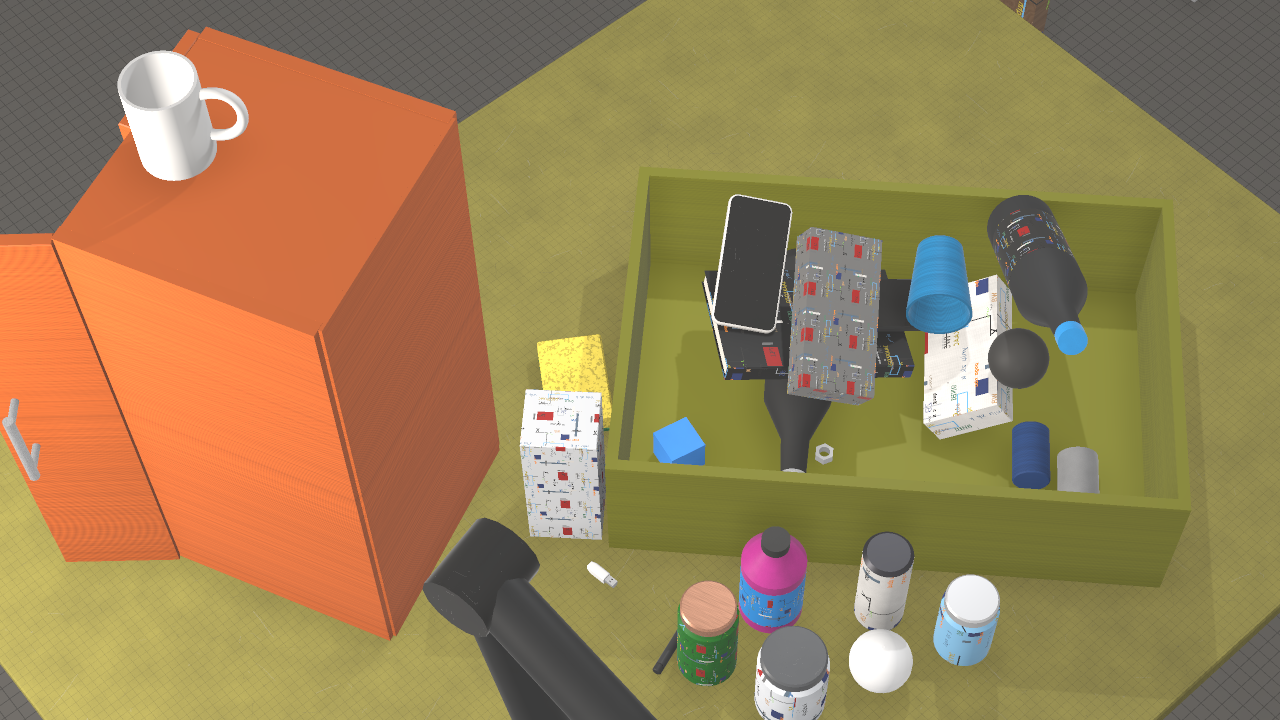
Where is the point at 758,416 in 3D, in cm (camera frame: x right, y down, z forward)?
(13.5, 6.5, 244.3)

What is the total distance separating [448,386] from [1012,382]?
621mm

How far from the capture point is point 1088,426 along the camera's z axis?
2430 mm

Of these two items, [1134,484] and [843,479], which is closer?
[843,479]

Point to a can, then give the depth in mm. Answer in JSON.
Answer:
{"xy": [883, 581], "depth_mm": 2194}

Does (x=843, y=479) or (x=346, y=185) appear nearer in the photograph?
(x=346, y=185)

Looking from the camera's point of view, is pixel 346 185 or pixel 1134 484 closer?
pixel 346 185

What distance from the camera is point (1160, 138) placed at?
2.663 m

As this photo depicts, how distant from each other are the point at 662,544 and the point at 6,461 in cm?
75.3

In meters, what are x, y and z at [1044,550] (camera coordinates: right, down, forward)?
(0.430, 0.202, 2.274)

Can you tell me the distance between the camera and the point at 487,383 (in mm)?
2299

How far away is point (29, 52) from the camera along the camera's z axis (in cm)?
400.4

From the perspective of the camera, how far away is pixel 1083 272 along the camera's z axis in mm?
2504

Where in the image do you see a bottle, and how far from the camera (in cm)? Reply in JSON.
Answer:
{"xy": [1040, 268], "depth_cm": 222.8}

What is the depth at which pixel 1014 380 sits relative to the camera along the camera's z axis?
7.648ft

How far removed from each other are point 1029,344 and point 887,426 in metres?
0.201

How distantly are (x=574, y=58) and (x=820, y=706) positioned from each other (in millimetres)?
958

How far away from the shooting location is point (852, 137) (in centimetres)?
267.1

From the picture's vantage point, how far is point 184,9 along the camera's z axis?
405.9 cm
